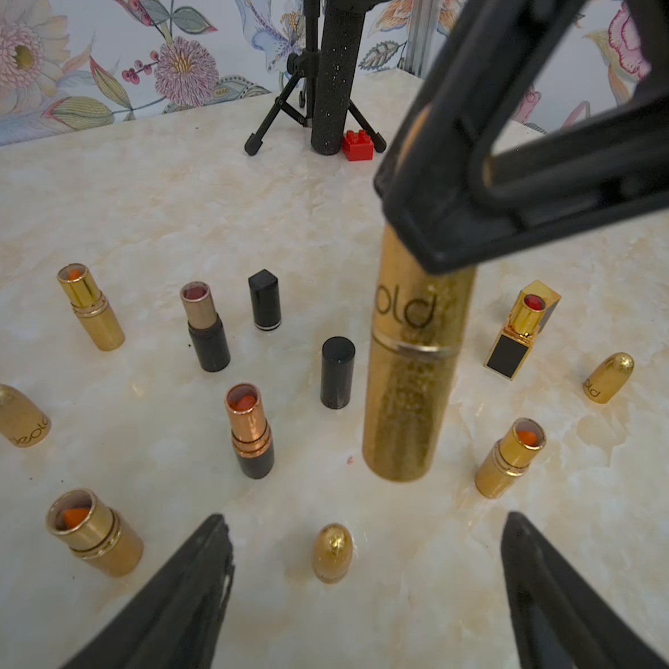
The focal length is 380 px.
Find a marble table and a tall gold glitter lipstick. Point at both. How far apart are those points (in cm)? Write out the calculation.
Marble table: pixel (6, 224), depth ≈ 33.6 cm
Tall gold glitter lipstick: pixel (408, 365), depth ≈ 7.9 cm
Gap in the image plane ≈ 34.0 cm
Depth gap = 33.6 - 7.9 = 25.7 cm
Total distance = sqrt(gap in the image plane^2 + depth gap^2) = sqrt(34.0^2 + 25.7^2) = 42.6 cm
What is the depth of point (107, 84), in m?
0.49
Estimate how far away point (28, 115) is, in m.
0.45
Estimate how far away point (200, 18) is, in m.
0.52
